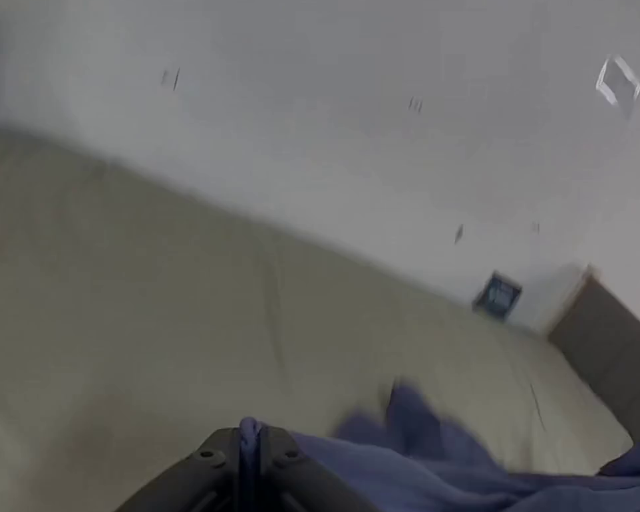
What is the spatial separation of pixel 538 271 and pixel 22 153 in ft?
5.392

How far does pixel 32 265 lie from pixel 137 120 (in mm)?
680

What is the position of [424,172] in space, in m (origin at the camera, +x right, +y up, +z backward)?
(0.316, 0.246, -1.094)

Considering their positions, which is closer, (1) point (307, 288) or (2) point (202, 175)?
(1) point (307, 288)

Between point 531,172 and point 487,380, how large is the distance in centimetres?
70.1

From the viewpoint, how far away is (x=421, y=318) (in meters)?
0.914

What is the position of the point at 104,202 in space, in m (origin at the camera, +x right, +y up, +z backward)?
(-0.429, 0.113, -0.672)

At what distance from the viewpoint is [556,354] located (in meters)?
1.191

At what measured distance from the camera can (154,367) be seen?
39.8 cm

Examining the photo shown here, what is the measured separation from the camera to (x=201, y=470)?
0.078 m

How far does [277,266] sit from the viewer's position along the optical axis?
79.5 centimetres

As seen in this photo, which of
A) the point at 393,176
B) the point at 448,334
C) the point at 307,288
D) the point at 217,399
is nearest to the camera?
the point at 217,399

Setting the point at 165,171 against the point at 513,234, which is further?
the point at 513,234

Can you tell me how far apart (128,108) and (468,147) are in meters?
0.999

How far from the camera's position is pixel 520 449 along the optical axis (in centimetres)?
61.0

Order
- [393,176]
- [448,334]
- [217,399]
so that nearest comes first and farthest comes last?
1. [217,399]
2. [448,334]
3. [393,176]

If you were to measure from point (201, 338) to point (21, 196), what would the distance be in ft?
1.468

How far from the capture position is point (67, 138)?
3.098 ft

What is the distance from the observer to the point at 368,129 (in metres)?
1.028

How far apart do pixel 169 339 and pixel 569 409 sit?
103.0 cm

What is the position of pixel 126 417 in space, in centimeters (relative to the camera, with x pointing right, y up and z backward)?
(-19.0, -16.4, -32.2)

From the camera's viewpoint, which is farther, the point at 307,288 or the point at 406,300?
the point at 406,300

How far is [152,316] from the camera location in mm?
469
